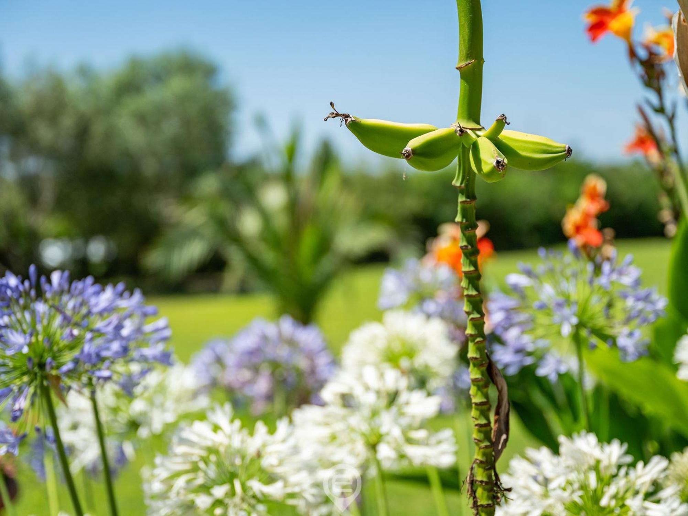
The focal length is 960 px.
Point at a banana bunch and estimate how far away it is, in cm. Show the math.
Position in the image: (450, 141)
Opposite edges: (324, 119), (568, 156)
Span in the image = √((568 - 324)² + (156 - 119)²) = 247 px
Actual span ≈ 20.6 cm
Depth = focal length × actual span / span in the image = 960 × 20.6 / 247 = 80.1 cm
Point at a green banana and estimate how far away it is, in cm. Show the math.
Position in the image: (381, 132)
Opposite edges: (324, 118), (434, 129)
Span in the image = √((434 - 324)² + (129 - 118)²) = 111 px
Actual span ≈ 9.4 cm
Depth = focal length × actual span / span in the image = 960 × 9.4 / 111 = 81.3 cm
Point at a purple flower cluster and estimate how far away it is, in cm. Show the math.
Position in the image: (570, 313)
Opposite edges: (492, 329), (664, 298)
Span in the image = √((664 - 492)² + (329 - 298)²) = 175 px
Actual span ≈ 21.1 cm
Depth = focal length × actual span / span in the image = 960 × 21.1 / 175 = 115.7 cm
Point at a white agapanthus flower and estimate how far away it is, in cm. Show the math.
Position in the image: (128, 414)
Opposite edges: (64, 443), (199, 384)
Span in the image = √((199 - 64)² + (443 - 384)²) = 147 px
Actual span ≈ 19.8 cm
Depth = focal length × actual span / span in the image = 960 × 19.8 / 147 = 129.3 cm
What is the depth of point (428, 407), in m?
1.063
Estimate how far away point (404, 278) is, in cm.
182.5
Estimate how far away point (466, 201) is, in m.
0.818
